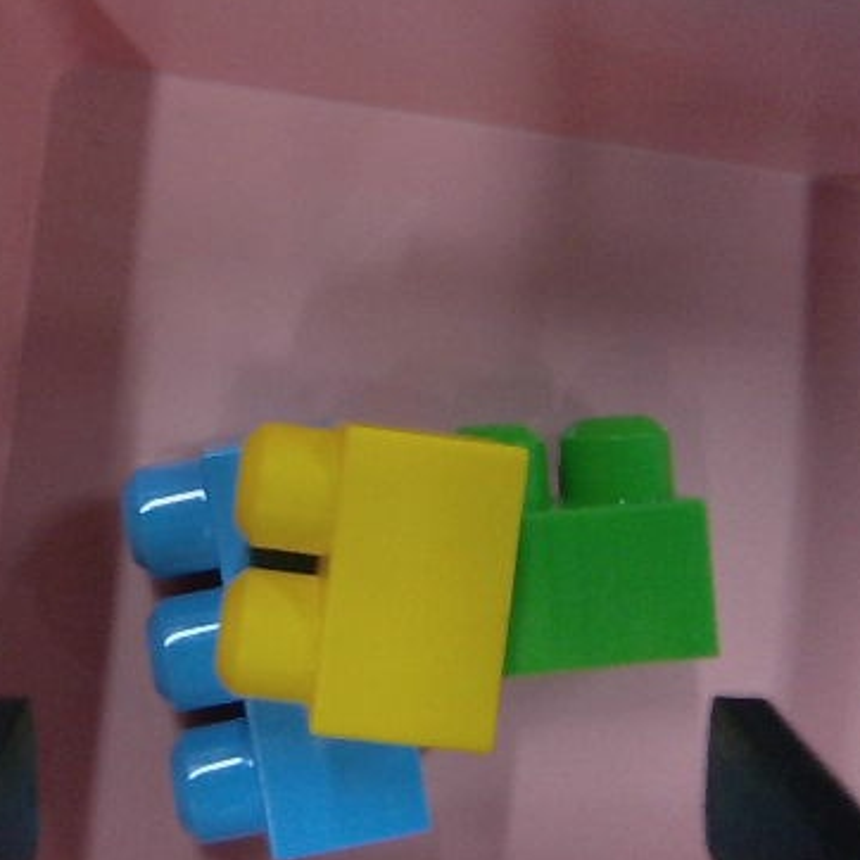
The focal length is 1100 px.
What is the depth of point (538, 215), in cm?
30.6
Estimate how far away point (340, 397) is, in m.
0.298
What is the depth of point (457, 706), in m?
0.231
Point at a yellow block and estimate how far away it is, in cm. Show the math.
Position in the image: (390, 640)
Endpoints: (351, 738), (388, 431)
Apparent span = sqrt((388 - 351)^2 + (738 - 431)^2) = 309 px
Physical span ≈ 6.4 cm
Depth = focal length * physical span / apparent span = 1100 * 6.4 / 309 = 22.8 cm
